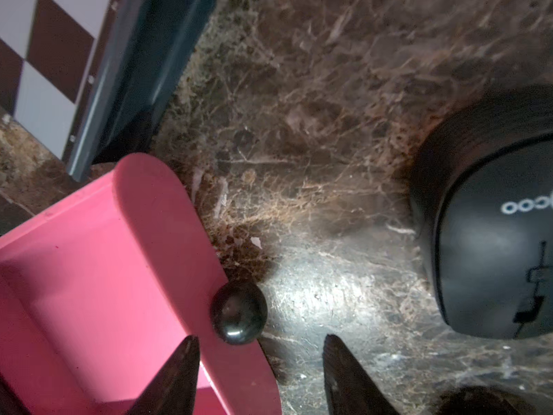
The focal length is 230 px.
Operator: Is the black mouse at x=512, y=250 located more distant from the camera compared to the drawer at x=81, y=287? Answer yes or no.
Robot: No.
Operator: Camera distance of the black knob at x=239, y=312? Tell me briefly.
Robot: 11.3 centimeters or so.
Operator: What depth would a depth sensor at the camera report for point x=508, y=134? Answer in a sentence.
Robot: The depth is 8.2 centimeters.
